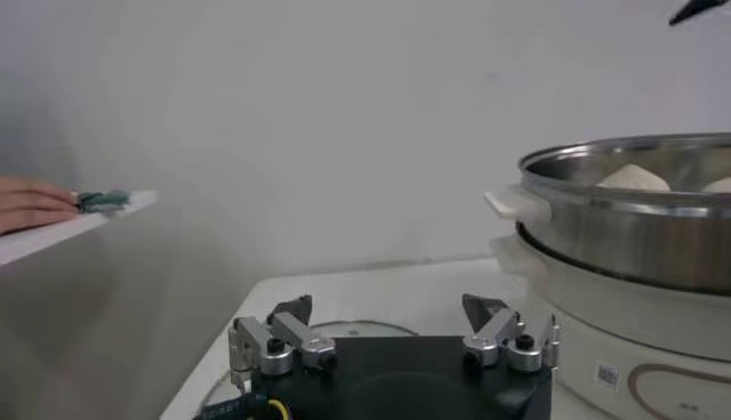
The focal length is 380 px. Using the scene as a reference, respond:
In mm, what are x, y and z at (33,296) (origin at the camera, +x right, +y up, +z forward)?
(-699, -172, 773)

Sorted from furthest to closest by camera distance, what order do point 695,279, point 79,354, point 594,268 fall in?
point 79,354, point 594,268, point 695,279

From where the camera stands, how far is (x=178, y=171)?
0.685 metres

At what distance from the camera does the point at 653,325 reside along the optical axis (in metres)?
0.280

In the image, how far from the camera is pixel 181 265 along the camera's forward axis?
0.740 meters

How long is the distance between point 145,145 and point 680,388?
791mm

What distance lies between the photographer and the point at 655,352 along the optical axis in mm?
284

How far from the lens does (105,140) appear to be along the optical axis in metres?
0.673

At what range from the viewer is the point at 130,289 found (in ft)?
2.495

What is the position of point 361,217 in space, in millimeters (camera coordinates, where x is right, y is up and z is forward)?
(-14, -7, 695)

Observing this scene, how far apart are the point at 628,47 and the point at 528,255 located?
46.1cm

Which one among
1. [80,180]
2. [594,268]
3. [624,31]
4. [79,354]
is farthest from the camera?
[79,354]

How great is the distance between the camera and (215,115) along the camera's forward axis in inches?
25.69

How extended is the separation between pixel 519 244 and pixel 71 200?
56.7 cm

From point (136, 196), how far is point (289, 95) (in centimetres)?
28.9

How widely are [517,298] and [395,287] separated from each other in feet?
0.627

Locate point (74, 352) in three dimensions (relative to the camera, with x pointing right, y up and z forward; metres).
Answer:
(-0.643, -0.303, 0.811)

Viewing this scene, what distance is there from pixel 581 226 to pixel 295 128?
19.23 inches

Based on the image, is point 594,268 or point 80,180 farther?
point 80,180

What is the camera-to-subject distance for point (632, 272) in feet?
0.912

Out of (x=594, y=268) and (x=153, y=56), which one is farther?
(x=153, y=56)

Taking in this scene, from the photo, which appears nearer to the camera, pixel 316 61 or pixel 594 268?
pixel 594 268

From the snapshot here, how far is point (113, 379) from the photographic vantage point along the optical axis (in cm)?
83.0
